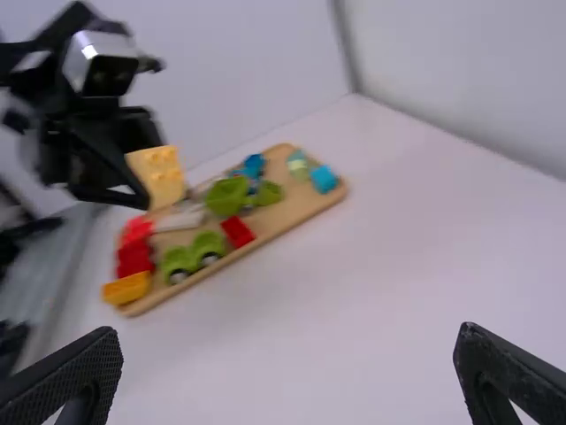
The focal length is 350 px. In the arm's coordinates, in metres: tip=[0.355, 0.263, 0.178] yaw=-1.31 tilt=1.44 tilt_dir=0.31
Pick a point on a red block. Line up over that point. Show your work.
Red block: pixel (239, 234)
Where the gripper would land: below the image
Error right in the image ≈ -0.131 m
Error up in the image ≈ 0.333 m
Image right, in the arm's axes = (cos(yaw), sin(yaw)) = (cos(-1.31), sin(-1.31)) = (0.258, -0.966)
Image up, in the arm's axes = (-sin(yaw), cos(yaw)) = (0.966, 0.258)
Move = error right × image right + error up × image up = -0.131 × (0.258, -0.966) + 0.333 × (0.966, 0.258) = (0.288, 0.212) m
New position = tip + move = (0.355, 0.263) + (0.288, 0.212) = (0.643, 0.475) m
Length of the move = √(0.288² + 0.212²) = 0.358 m
Lined up already (within 0.02 m)? 0.358 ≥ 0.02, so no
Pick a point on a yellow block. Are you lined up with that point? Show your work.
Yellow block: pixel (126, 289)
Where the gripper would land: below the image
Error right in the image ≈ -0.287 m
Error up in the image ≈ 0.271 m
Image right, in the arm's axes = (cos(yaw), sin(yaw)) = (cos(-1.31), sin(-1.31)) = (0.258, -0.966)
Image up, in the arm's axes = (-sin(yaw), cos(yaw)) = (0.966, 0.258)
Move = error right × image right + error up × image up = -0.287 × (0.258, -0.966) + 0.271 × (0.966, 0.258) = (0.188, 0.347) m
New position = tip + move = (0.355, 0.263) + (0.188, 0.347) = (0.543, 0.610) m
Length of the move = √(0.188² + 0.347²) = 0.395 m
Lined up (within 0.02 m)? 0.395 ≥ 0.02, so no
